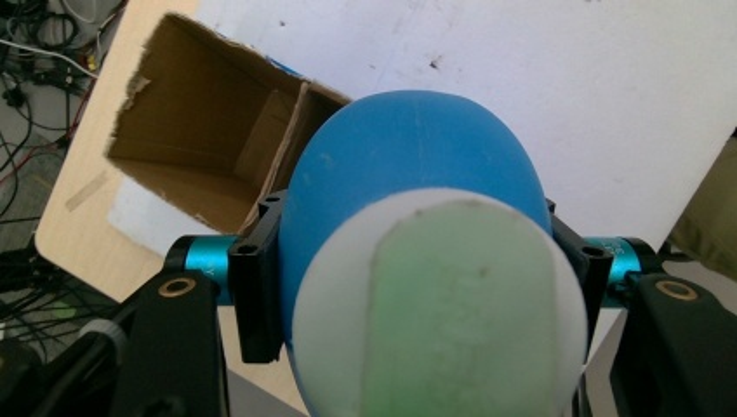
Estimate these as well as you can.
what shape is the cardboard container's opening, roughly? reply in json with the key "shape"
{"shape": "rectangular"}
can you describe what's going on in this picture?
a gripper with black fingers and teal joints is around a rounded blue object with a white and pale green end. behind it there's an open cardboard box on a table partly covered by a white sheet or board. a tangle of cables lies on the floor off to the left.
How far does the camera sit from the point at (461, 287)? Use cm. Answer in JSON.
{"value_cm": 5.7}
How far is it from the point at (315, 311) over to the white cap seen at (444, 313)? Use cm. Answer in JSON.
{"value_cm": 2.1}
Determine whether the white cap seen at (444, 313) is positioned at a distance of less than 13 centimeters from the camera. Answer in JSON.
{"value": true}
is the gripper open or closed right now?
closed around an object
